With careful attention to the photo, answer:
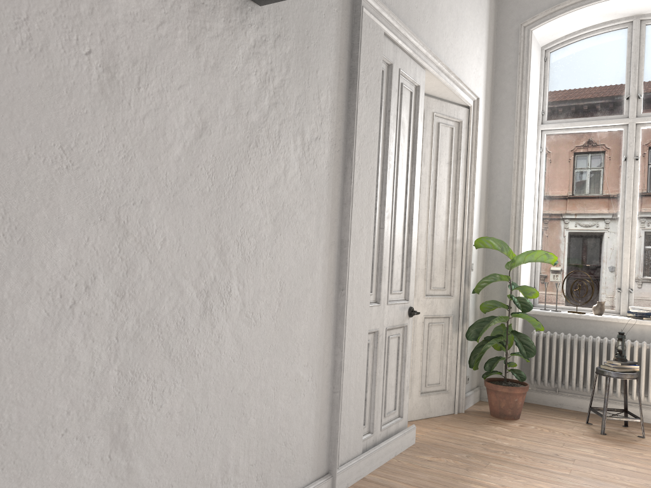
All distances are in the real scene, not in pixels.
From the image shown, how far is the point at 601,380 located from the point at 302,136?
159 inches

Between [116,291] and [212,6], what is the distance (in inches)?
47.0

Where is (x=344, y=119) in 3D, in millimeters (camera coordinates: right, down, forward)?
(110, -733, 3200)

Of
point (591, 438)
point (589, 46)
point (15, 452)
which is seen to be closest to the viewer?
point (15, 452)

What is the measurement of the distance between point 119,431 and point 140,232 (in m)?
0.69

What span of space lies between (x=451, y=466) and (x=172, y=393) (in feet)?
7.71

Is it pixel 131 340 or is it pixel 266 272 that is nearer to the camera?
pixel 131 340

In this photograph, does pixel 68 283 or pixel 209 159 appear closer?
pixel 68 283

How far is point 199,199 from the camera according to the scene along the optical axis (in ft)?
7.33

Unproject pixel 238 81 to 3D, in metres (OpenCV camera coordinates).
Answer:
(-0.37, -0.71, 2.40)

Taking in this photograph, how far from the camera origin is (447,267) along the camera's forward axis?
16.7ft

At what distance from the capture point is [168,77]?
2.07 m

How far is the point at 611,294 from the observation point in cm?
562

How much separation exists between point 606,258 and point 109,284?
5.17 meters

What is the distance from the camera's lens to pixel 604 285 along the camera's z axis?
5.65m

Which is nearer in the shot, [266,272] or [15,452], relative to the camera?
[15,452]

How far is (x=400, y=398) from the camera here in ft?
13.6

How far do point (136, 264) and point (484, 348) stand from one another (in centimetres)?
388

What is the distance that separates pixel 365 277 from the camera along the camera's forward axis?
3489mm

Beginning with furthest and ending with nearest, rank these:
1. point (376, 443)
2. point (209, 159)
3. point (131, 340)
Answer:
point (376, 443), point (209, 159), point (131, 340)

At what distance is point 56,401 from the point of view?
1.73 meters

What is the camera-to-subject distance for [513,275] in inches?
221

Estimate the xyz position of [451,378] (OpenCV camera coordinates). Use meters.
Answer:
(1.14, 1.17, 5.11)
